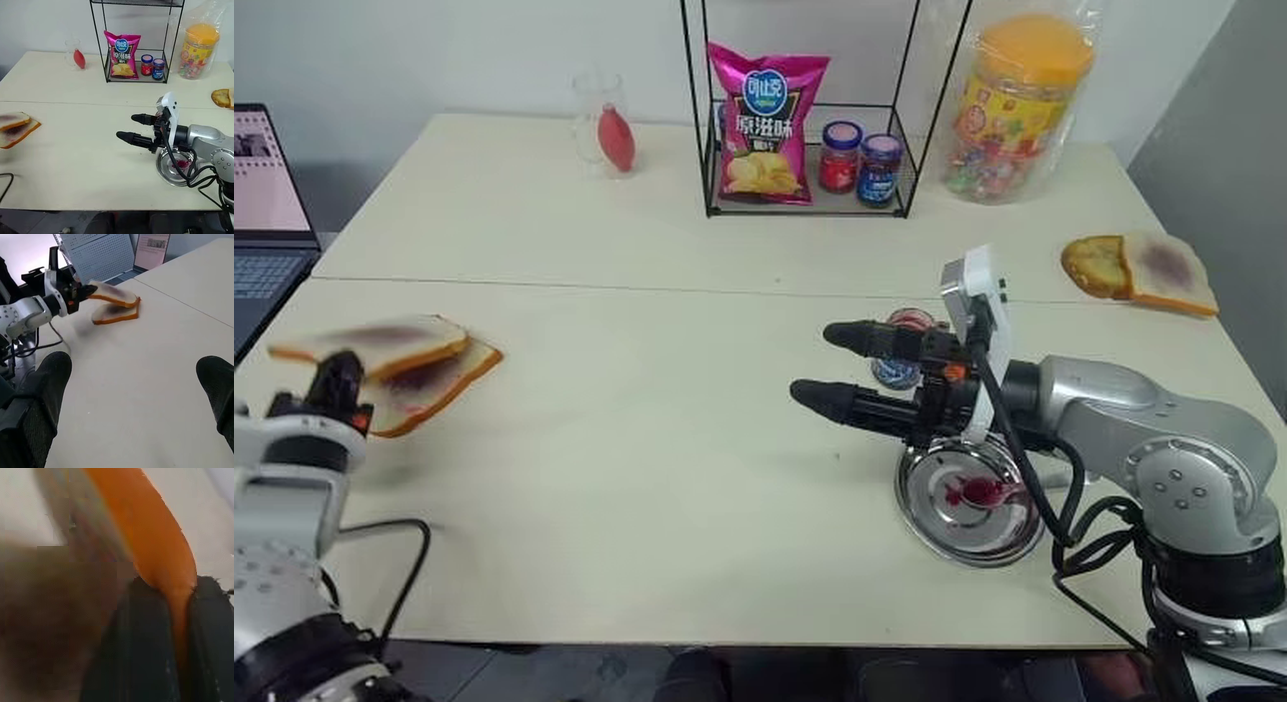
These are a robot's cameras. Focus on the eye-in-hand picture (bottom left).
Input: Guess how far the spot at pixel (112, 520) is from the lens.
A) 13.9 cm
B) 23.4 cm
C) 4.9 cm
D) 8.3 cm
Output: D
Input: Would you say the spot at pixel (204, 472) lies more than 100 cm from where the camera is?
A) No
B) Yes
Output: A
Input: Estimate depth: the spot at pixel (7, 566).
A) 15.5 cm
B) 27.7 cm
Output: A
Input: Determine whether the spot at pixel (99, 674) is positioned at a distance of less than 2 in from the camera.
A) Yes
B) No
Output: B
